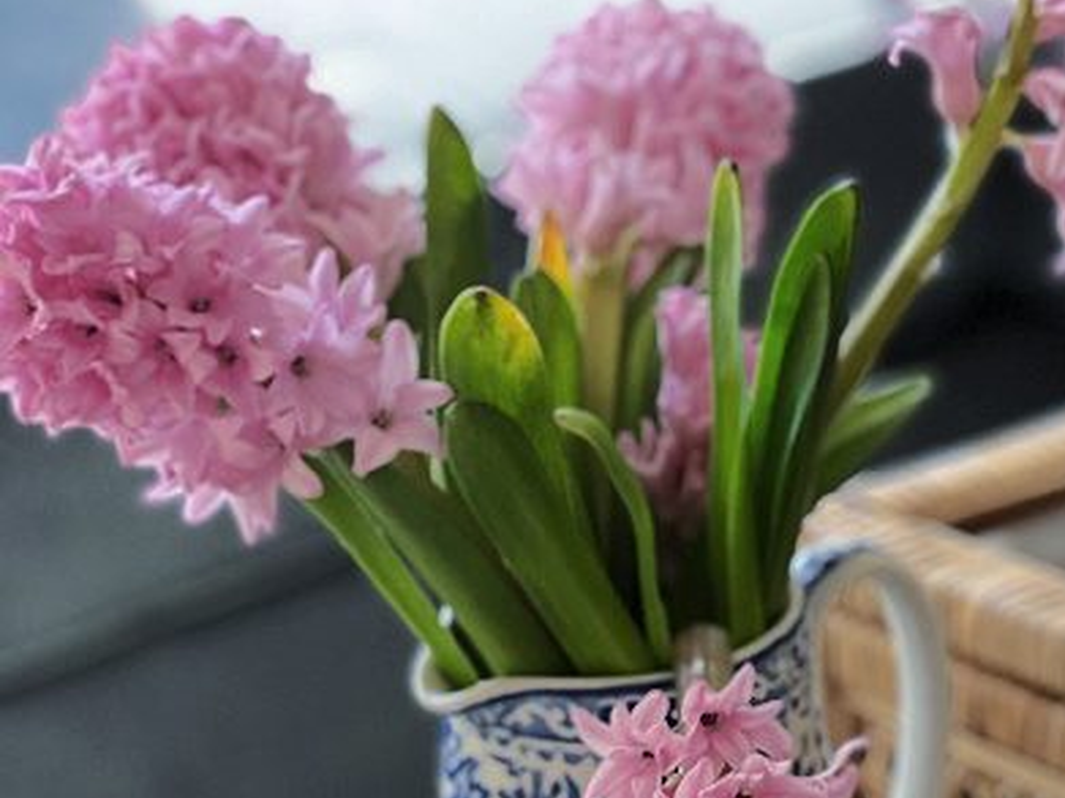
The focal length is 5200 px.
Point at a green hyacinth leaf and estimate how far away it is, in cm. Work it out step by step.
Position in the image: (731, 420)
Edge pixels: (720, 170), (736, 638)
Size in the image = sqrt((736 - 720)**2 + (638 - 170)**2) = 468 px
True size ~ 10.2 cm
Distance from the camera = focal length * true size / size in the image = 5200 * 10.2 / 468 = 113.3 cm
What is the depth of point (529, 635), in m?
1.135
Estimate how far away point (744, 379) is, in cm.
113.9
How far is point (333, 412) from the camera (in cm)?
103.8
